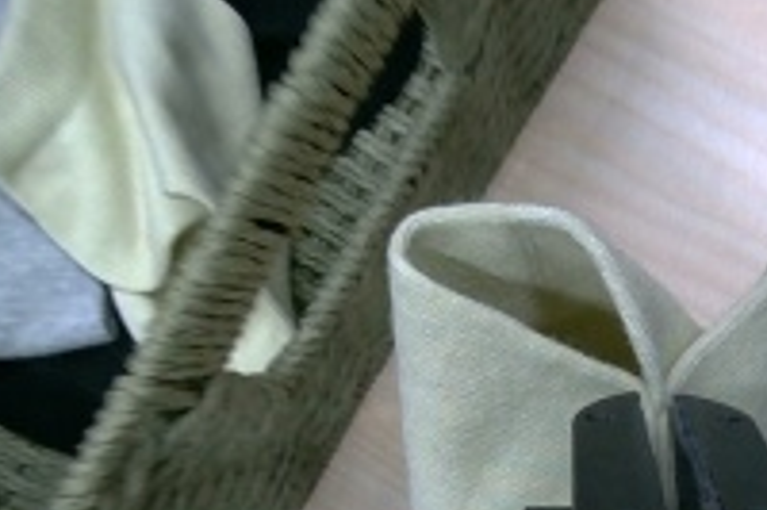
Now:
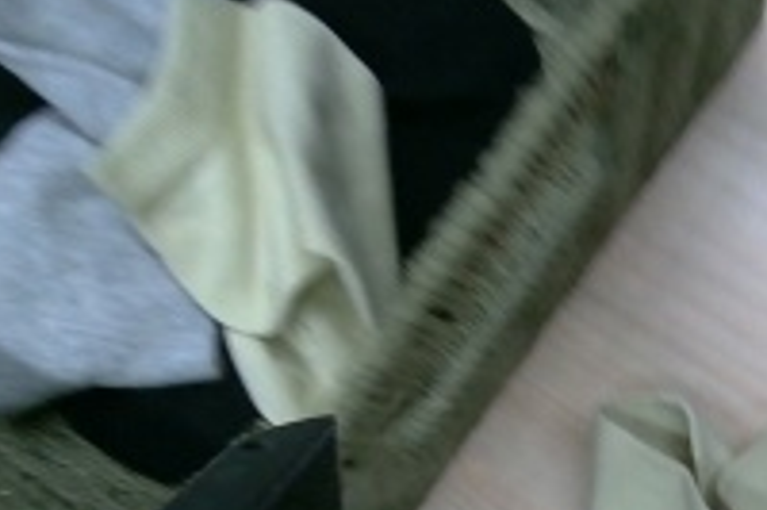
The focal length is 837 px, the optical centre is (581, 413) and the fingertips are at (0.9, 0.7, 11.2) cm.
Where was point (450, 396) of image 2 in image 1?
[317, 325]
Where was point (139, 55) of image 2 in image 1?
out of view
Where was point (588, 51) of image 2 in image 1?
out of view
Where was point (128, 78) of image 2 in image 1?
out of view
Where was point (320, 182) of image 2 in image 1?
[179, 122]
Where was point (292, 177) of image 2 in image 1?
[148, 118]
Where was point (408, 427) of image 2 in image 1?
[271, 357]
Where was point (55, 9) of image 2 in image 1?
out of view
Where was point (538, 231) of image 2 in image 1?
[385, 148]
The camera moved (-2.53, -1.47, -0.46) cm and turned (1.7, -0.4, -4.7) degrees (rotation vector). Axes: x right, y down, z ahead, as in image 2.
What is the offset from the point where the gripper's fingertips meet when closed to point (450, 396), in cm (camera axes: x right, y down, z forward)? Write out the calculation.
Same point in image 1: (317, 325)
Lens distortion: small
With the camera's turn undone = (317, 325) rotated by (-1.7, 0.4, 4.7) degrees = (331, 329)
Shift in x = 331 - 450 = -119 px
Pixels from centre = 331 - 581 = -250 px
Depth = (focal length × move right - pixels from centre × move ahead) / shift = (837 × (-2.53) - (-250) × (-0.46)) / (-119) = (-2117.61 - 115) / (-119) = -2232.61 / (-119) = 18.8 cm
Right of the camera = (x - centre x) × depth / focal length = (450 - 581) × 18.8 / 837 = -2.9 cm
Down from the camera = (y - centre y) × depth / focal length = (396 - 413) × 18.8 / 837 = -0.4 cm
Offset = (right, down, depth) - fingertips = (-2.9, -0.4, 18.8) - (0.9, 0.7, 11.2) = (-3.8, -1.1, 7.6) cm
Is that point where the fingertips would close? no
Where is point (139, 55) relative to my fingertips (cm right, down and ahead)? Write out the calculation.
Same point in image 1: out of view, so can't triangulate
Depth by eye ≈ 24.2 cm
Right of the camera ≈ -12.9 cm
Down from the camera ≈ -10.5 cm
Offset = (right, down, depth) - fingertips = (-12.9, -10.5, 24.2) - (0.9, 0.7, 11.2) = (-13.8, -11.2, 13.0) cm
Is that point where the fingertips would close? no
